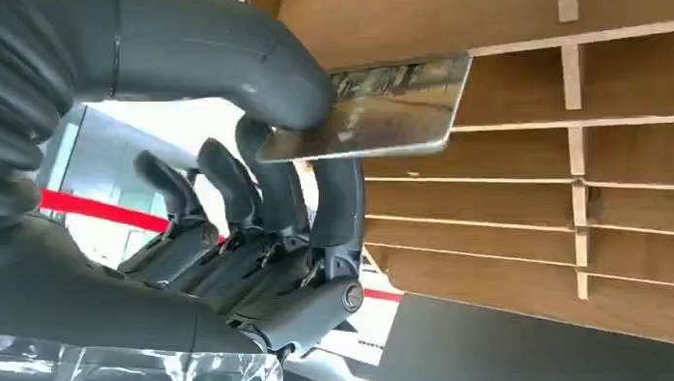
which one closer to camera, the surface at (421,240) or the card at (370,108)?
the card at (370,108)

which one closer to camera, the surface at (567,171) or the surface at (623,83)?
the surface at (623,83)

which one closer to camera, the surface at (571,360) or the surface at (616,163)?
the surface at (616,163)

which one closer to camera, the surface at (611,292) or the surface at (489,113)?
the surface at (489,113)

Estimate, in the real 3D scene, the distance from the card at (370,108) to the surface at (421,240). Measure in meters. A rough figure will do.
0.10 m

